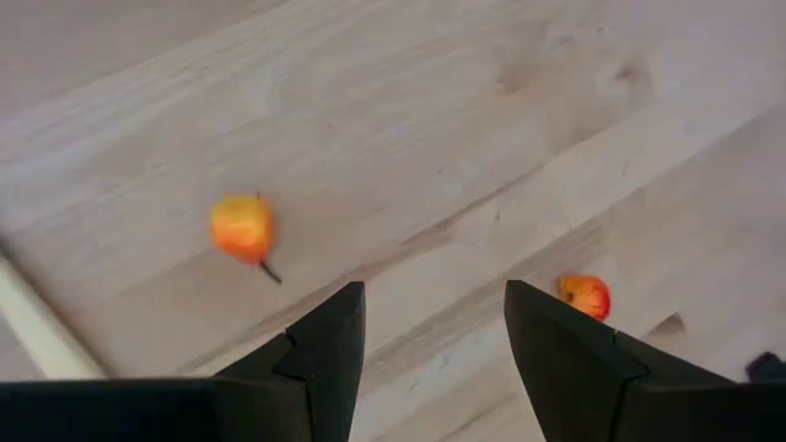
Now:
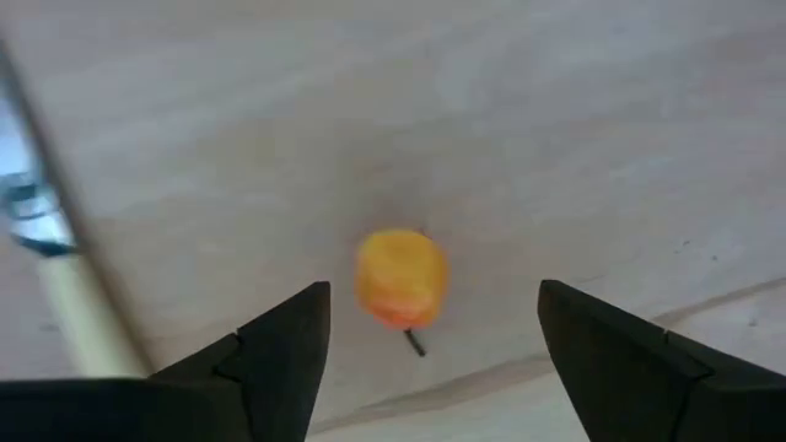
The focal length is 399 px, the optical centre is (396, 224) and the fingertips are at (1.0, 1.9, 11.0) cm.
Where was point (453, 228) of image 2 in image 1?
[281, 191]
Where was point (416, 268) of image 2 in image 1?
[248, 214]
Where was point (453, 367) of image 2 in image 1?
[304, 286]
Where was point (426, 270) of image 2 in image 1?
[255, 214]
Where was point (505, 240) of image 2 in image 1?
[317, 193]
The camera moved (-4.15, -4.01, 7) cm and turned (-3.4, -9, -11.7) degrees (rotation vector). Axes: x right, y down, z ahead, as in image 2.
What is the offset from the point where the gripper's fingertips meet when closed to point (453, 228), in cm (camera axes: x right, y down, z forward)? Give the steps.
Match in image 1: (281, 191)
Lens distortion: small
With the camera's turn undone = (281, 191) rotated by (3.4, 9, 11.7) degrees = (357, 153)
Parallax in x = 357 - 453 = -96 px
Pixels from centre = 357 - 396 = -39 px
Depth = (focal length × move right - pixels from centre × move ahead) / parallax = (399 × (-4.15) - (-39) × 7) / (-96) = (-1655.85 - (-273)) / (-96) = -1382.85 / (-96) = 14.4 cm
Right of the camera = (x - centre x) × depth / focal length = (453 - 396) × 14.4 / 399 = 2.1 cm
Down from the camera = (y - centre y) × depth / focal length = (228 - 224) × 14.4 / 399 = 0.1 cm
From the fingertips = (right, down, depth) - fingertips = (2.1, 0.1, 14.4) - (1.0, 1.9, 11.0) = (1.1, -1.8, 3.4) cm
Would closing now pinch that exact spot? no
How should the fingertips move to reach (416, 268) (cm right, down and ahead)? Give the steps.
Match in image 1: (248, 214)
Lens distortion: small
With the camera's turn undone = (248, 214) rotated by (3.4, 9, 11.7) degrees = (322, 169)
Parallax in y = 169 - 268 = -99 px
Pixels from centre = 169 - 224 = -55 px
Depth = (focal length × move down - pixels from centre × move ahead) / parallax = (399 × (-4.01) - (-55) × 7) / (-99) = (-1599.99 - (-385)) / (-99) = -1214.99 / (-99) = 12.3 cm
Right of the camera = (x - centre x) × depth / focal length = (416 - 396) × 12.3 / 399 = 0.6 cm
Down from the camera = (y - centre y) × depth / focal length = (268 - 224) × 12.3 / 399 = 1.4 cm
From the fingertips = (right, down, depth) - fingertips = (0.6, 1.4, 12.3) - (1.0, 1.9, 11.0) = (-0.4, -0.5, 1.3) cm
Would closing now pinch that exact spot? maybe
